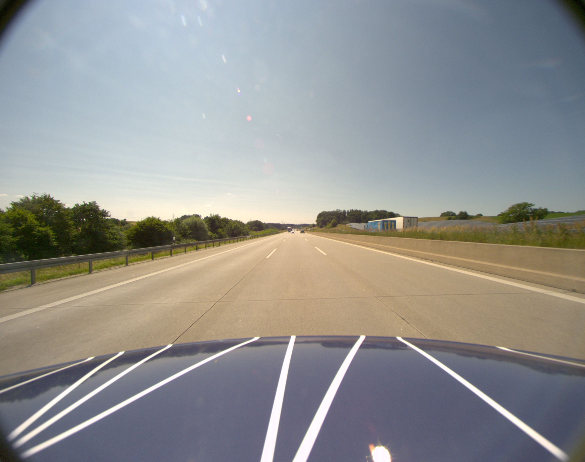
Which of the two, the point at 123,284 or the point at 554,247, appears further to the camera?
the point at 123,284

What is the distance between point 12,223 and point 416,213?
61.1 m

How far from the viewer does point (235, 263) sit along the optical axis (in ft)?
36.1

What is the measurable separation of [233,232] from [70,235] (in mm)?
33414

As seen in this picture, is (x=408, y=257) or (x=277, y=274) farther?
(x=408, y=257)

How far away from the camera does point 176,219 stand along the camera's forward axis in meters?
57.5

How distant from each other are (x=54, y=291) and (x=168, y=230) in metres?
46.1

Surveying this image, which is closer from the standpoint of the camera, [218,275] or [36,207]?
[218,275]

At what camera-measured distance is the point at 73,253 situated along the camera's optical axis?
120ft

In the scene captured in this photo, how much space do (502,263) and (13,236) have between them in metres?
51.1

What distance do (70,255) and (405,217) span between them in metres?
58.5

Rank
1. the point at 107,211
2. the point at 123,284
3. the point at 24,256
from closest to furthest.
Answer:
1. the point at 123,284
2. the point at 24,256
3. the point at 107,211

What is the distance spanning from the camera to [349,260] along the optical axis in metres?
10.6

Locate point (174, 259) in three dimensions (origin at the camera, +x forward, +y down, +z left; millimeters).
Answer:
(13274, 1725, 7707)

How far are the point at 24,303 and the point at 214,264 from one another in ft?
20.0

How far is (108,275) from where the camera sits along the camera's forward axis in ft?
29.1

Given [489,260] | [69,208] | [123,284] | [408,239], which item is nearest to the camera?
[489,260]

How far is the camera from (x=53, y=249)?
34512 mm

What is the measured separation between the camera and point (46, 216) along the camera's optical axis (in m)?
34.3

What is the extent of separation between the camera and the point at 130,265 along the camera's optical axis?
480 inches

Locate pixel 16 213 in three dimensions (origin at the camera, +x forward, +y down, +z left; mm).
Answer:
(30625, -2876, 41294)

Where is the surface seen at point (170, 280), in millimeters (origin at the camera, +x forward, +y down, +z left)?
(7438, 1723, 4455)

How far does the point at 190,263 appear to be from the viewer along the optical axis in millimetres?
11551
